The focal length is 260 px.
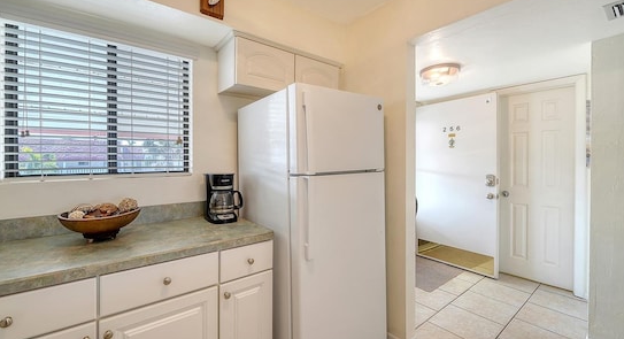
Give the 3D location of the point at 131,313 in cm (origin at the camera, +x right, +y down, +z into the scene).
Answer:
(-77, 61, 104)

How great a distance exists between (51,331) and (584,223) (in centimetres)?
399

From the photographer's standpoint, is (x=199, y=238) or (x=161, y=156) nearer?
(x=199, y=238)

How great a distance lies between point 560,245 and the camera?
290 centimetres

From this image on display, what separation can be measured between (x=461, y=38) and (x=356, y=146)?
1.12 metres

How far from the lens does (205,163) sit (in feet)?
5.93

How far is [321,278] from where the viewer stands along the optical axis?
57.4 inches

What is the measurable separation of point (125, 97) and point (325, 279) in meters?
1.69

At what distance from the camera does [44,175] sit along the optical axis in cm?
130

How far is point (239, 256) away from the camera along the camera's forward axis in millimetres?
1337

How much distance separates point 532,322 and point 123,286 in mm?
2993

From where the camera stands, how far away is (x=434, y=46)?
2.01 m

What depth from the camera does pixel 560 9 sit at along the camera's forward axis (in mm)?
1526

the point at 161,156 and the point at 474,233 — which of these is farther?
the point at 474,233

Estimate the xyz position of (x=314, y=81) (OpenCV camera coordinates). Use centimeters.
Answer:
(0, -71, 203)

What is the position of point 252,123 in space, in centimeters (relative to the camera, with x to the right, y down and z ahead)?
(-42, -32, 173)

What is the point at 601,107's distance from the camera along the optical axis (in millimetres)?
1910

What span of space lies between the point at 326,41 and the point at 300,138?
1.16 m

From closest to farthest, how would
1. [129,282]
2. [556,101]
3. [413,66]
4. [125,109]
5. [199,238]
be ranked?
1. [129,282]
2. [199,238]
3. [125,109]
4. [413,66]
5. [556,101]

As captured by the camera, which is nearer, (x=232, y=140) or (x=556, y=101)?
(x=232, y=140)

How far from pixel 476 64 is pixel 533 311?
2.25 meters

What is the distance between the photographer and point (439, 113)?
11.5ft

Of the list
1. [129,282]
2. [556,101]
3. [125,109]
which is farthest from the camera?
[556,101]
